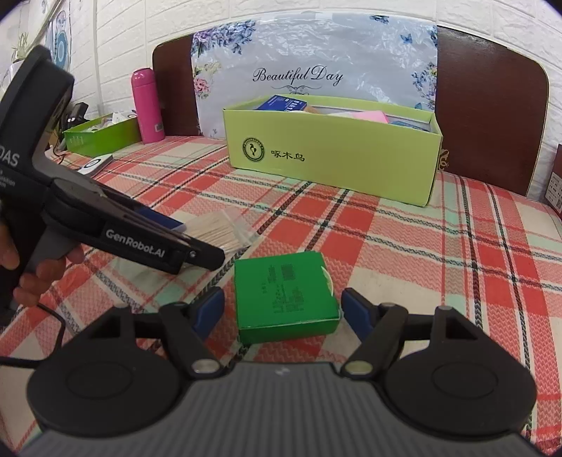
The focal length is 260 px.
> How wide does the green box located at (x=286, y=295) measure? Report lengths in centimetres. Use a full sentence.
In reality, the green box located at (x=286, y=295) is 5.6 cm wide.
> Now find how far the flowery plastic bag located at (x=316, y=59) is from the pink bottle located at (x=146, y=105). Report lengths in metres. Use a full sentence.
The actual distance between the pink bottle located at (x=146, y=105) and the flowery plastic bag located at (x=316, y=59) is close to 0.414 m.
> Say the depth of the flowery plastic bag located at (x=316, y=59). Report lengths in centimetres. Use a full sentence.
In camera coordinates, the flowery plastic bag located at (x=316, y=59) has a depth of 37.2 cm.
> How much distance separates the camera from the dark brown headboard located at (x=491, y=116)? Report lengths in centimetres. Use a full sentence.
In this image, the depth of the dark brown headboard located at (x=491, y=116) is roughly 28.1 cm.
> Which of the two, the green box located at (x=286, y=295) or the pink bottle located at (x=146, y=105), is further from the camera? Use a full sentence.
Of the green box located at (x=286, y=295) and the pink bottle located at (x=146, y=105), the more remote from the camera is the pink bottle.
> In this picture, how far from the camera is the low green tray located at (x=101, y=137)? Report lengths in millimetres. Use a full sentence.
In this image, the depth of the low green tray located at (x=101, y=137) is roughly 491 mm.
